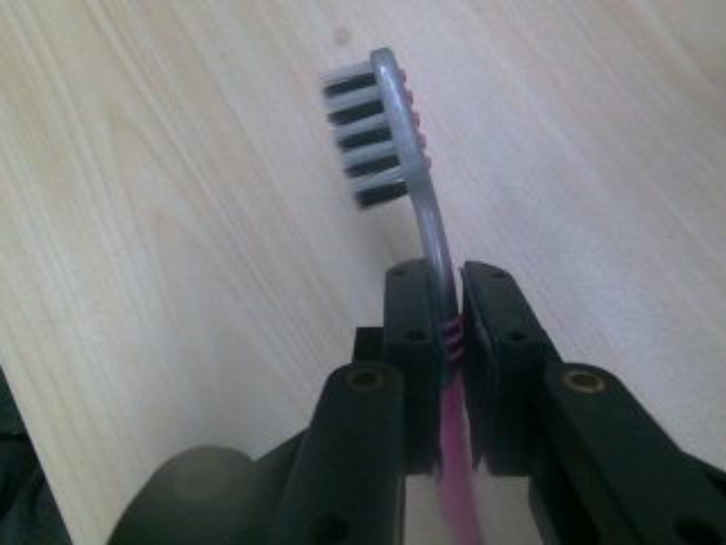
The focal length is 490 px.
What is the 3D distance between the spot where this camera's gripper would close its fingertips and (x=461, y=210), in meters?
0.04

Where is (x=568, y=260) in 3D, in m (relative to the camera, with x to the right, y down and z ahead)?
(0.058, -0.004, 0.135)

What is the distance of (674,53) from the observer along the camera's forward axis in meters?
0.14

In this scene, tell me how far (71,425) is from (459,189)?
0.464 feet

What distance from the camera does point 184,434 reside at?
0.504ft

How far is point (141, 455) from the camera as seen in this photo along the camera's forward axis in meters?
0.16

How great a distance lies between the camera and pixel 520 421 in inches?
3.03

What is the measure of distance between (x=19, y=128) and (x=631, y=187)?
203mm

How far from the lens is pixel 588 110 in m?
0.14

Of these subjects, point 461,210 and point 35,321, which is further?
point 35,321

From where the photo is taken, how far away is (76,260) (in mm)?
169

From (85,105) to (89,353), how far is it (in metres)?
0.08

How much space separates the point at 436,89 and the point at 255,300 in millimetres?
85

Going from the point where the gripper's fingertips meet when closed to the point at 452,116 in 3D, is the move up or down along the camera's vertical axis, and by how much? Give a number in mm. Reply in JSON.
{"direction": "up", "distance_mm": 53}

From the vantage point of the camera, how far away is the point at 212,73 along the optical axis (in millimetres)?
167

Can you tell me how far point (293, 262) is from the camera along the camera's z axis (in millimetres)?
153

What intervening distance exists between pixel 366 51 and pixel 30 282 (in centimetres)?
13.4

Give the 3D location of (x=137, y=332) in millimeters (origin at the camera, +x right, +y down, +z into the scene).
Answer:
(-71, 19, 161)

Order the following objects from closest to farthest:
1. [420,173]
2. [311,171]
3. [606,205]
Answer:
[420,173], [606,205], [311,171]

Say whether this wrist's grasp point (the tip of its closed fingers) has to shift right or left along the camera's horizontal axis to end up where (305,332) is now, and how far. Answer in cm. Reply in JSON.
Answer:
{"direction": "left", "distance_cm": 3.4}

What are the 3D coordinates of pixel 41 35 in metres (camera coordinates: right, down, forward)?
(-0.114, -0.085, 0.184)

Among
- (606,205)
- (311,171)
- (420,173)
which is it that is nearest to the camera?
(420,173)

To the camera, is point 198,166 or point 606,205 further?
point 198,166

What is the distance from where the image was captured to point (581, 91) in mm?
140

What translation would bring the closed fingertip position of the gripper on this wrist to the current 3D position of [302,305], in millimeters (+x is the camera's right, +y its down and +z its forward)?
(-35, 4, 39)

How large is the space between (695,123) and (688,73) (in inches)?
0.59

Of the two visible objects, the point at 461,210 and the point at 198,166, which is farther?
the point at 198,166
